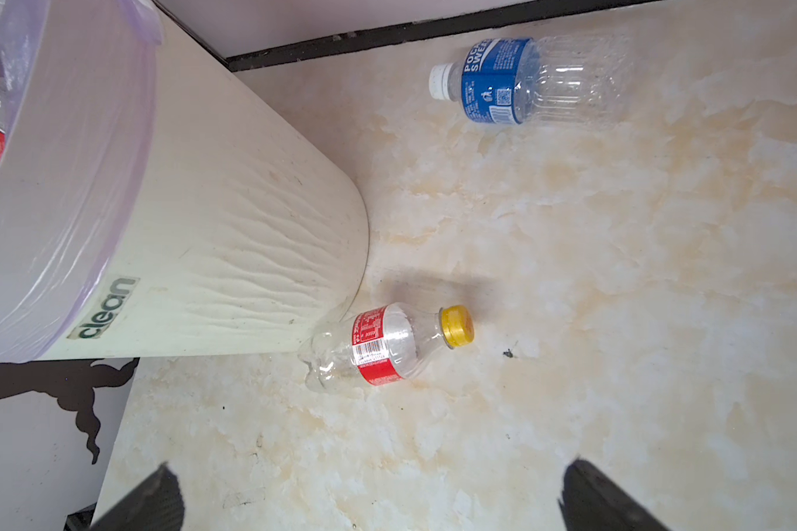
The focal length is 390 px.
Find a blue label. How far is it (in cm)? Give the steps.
Position in the image: (489, 69)
Edges: (462, 77), (515, 81)
Span in pixels = sqrt((515 - 462)^2 + (81 - 77)^2) = 53 px
Real span: about 4.4 cm
Distance from the camera = focal length * real span / span in pixels = 390 * 4.4 / 53 = 32.4 cm
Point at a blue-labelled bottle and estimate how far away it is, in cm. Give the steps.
Position in the image: (548, 79)
Edges: (429, 82), (628, 77)
Span in pixels = sqrt((628 - 429)^2 + (82 - 77)^2) = 199 px
Real span: about 16.5 cm
Distance from the camera = focal length * real span / span in pixels = 390 * 16.5 / 199 = 32.3 cm
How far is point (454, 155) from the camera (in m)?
0.392
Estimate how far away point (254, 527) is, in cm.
42.5
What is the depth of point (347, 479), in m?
0.379
